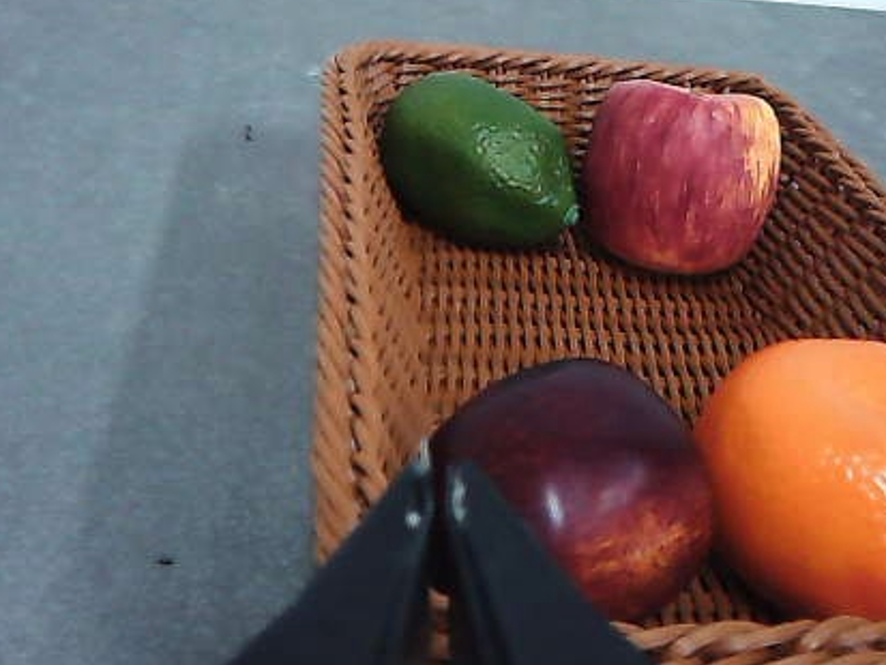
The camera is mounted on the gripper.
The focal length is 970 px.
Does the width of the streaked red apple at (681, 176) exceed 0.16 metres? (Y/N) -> N
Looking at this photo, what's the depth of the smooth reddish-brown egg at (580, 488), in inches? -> approximately 7.8 inches
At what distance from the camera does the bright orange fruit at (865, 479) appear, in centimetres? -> approximately 21.3 centimetres
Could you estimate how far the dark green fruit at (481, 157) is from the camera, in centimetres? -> approximately 34.9 centimetres
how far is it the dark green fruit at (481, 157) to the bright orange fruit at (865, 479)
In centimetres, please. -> approximately 17.8 centimetres
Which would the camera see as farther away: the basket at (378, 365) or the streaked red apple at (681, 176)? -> the streaked red apple
